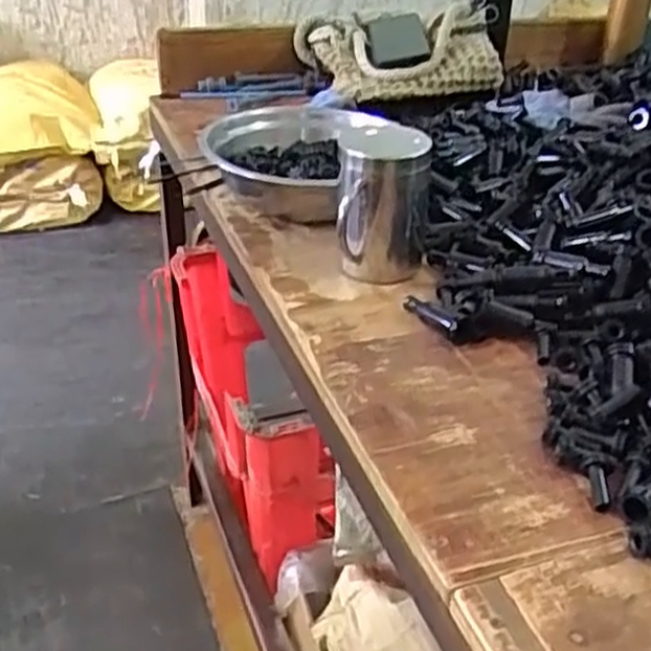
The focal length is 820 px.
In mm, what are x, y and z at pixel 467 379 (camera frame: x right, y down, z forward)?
(105, 40, 604)

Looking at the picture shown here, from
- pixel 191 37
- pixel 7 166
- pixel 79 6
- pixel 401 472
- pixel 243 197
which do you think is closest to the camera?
pixel 401 472

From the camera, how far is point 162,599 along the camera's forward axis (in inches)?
51.42

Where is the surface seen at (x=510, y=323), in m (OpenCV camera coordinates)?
(0.146, -0.001, 0.643)

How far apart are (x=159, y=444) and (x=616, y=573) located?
1.233 meters

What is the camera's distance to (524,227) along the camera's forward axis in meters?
0.753

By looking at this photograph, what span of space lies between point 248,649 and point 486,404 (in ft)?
2.613

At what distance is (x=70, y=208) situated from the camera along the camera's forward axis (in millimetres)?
2250

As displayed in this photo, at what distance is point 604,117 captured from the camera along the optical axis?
0.916 metres

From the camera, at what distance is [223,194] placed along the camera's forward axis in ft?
2.830

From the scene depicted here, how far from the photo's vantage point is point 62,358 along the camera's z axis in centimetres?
190.6

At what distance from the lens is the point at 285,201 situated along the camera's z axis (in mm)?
797

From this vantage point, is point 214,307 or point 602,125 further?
point 214,307

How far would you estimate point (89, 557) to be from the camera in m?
1.359

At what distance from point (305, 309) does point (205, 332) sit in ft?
1.922

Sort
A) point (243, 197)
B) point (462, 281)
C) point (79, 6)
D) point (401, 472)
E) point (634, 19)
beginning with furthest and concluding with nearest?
point (79, 6), point (634, 19), point (243, 197), point (462, 281), point (401, 472)

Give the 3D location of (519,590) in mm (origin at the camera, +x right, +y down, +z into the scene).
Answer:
(105, 144, 442)

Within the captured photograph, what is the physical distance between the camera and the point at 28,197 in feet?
7.442

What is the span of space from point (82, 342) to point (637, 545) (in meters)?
1.712

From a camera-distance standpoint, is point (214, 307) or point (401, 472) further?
point (214, 307)

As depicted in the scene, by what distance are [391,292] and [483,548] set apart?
0.284 m

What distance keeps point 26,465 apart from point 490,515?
125.1cm

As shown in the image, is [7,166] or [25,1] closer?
[7,166]
